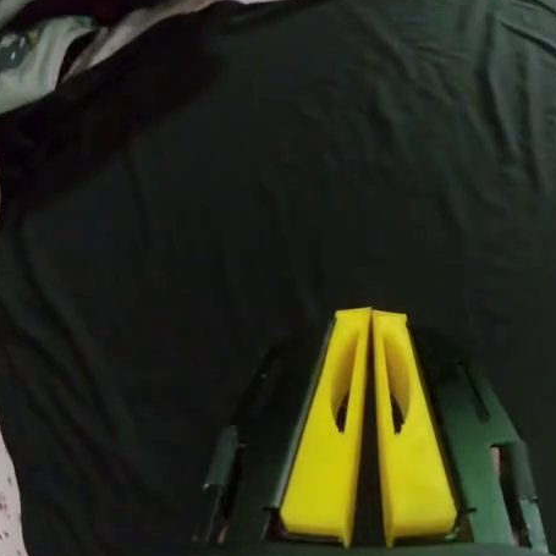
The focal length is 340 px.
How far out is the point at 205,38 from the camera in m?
0.27

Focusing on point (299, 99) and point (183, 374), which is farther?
point (299, 99)

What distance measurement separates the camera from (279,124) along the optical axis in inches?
8.91

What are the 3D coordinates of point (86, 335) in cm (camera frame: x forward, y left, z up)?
(20.4, 12.3, -3.2)

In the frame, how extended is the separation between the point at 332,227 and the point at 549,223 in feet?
0.45

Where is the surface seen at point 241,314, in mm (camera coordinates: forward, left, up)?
(186, 20, -19)

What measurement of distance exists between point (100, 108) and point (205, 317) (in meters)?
0.21

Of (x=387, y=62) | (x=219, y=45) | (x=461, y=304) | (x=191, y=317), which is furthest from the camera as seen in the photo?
(x=219, y=45)

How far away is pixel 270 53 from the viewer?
256mm

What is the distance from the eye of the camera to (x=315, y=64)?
0.24m

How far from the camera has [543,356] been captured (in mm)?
142

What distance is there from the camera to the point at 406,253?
178 millimetres

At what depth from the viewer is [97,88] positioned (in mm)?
263

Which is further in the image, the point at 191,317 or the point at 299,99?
the point at 299,99

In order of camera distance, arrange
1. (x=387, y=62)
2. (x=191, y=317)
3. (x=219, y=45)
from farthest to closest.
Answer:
(x=219, y=45), (x=387, y=62), (x=191, y=317)

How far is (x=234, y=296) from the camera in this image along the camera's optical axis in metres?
0.19

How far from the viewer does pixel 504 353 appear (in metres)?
0.15

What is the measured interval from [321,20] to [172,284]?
257mm

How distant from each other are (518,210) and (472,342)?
0.09m

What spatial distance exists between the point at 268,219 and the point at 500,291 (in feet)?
0.46

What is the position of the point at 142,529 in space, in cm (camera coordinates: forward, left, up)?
(15.9, 8.7, -13.6)

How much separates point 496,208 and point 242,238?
15.3cm

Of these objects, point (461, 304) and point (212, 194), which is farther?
point (212, 194)
